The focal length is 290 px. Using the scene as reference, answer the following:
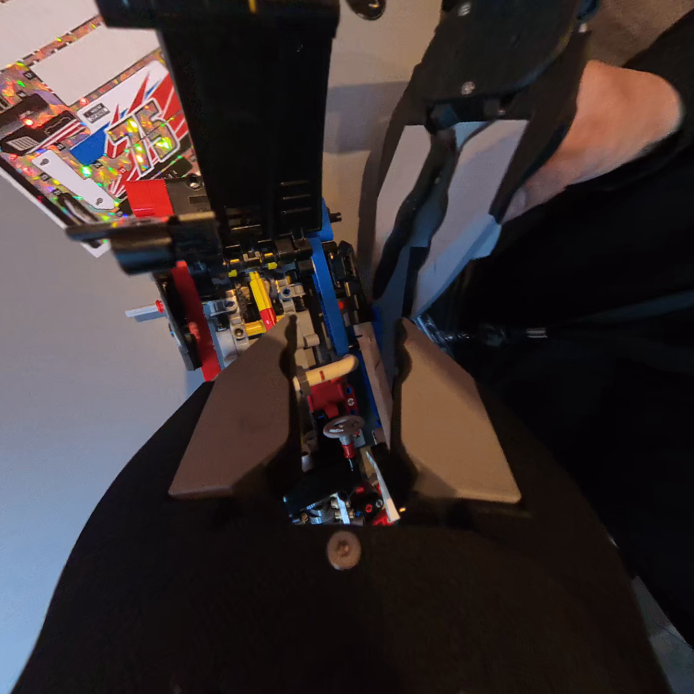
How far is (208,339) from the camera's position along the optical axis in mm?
140

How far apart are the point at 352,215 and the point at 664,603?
1.183ft

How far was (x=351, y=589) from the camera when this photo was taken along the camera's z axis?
0.045 metres

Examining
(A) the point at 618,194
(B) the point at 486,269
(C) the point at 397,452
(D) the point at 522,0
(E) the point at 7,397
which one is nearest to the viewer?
(C) the point at 397,452

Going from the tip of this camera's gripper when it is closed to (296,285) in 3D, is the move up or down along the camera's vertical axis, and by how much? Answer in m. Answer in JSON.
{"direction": "up", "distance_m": 0.019}

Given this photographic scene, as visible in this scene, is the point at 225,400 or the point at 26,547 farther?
the point at 26,547

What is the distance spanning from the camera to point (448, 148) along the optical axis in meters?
0.178

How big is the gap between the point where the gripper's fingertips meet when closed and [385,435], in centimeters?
7.2

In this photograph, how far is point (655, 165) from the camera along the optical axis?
17.7 centimetres

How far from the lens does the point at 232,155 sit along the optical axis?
0.101 m

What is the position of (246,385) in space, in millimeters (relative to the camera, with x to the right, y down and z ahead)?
(-31, 12, 91)

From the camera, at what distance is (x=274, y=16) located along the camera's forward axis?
0.072 meters

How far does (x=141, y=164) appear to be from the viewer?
167mm

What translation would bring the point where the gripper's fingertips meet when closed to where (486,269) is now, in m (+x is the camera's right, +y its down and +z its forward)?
(0.139, -0.062, 0.136)

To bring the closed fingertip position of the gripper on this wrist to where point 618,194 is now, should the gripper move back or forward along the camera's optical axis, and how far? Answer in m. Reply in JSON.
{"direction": "forward", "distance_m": 0.047}

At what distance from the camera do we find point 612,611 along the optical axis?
0.046 meters

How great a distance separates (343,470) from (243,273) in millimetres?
115

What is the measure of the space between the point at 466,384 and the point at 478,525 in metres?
0.043

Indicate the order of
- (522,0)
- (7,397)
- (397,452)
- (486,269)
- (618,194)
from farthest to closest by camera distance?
(486,269), (618,194), (7,397), (522,0), (397,452)

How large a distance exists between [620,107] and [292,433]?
22.4 centimetres

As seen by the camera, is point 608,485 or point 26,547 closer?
point 26,547

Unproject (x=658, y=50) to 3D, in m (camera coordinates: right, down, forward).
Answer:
(0.176, -0.168, 0.164)

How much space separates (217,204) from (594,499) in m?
0.326

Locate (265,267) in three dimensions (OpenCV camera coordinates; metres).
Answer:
(-0.041, -0.040, 0.148)

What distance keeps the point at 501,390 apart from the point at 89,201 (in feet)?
1.144

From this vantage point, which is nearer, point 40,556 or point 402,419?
point 402,419

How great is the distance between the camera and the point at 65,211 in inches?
6.17
